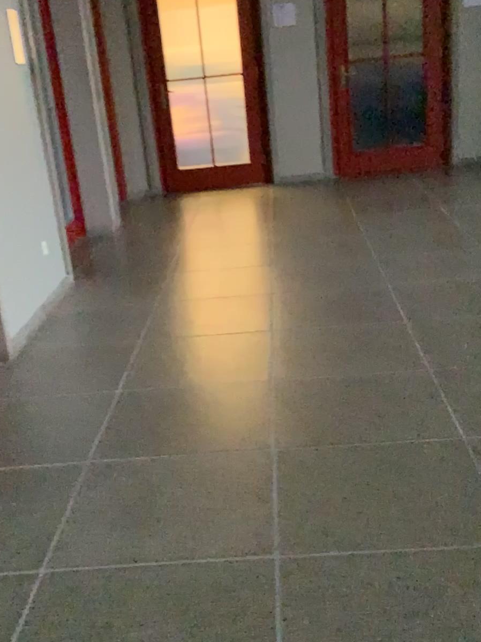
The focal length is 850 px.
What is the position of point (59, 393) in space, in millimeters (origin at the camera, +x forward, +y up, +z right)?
(3822, -324, -811)

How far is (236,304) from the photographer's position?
4.81m

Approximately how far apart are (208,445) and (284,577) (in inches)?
35.3

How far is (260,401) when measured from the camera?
3537mm

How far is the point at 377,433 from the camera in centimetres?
316

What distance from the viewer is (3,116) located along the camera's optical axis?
4686 mm

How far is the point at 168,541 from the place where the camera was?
2.60m

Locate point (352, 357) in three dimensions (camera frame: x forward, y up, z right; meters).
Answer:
(3.91, -0.17, 0.52)

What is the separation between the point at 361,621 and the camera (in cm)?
216

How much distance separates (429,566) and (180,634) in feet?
2.34

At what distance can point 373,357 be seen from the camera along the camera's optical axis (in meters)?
3.88

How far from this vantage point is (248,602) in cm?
228

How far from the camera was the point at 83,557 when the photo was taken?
100 inches

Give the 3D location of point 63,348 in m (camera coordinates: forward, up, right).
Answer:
(4.38, -0.14, -0.91)
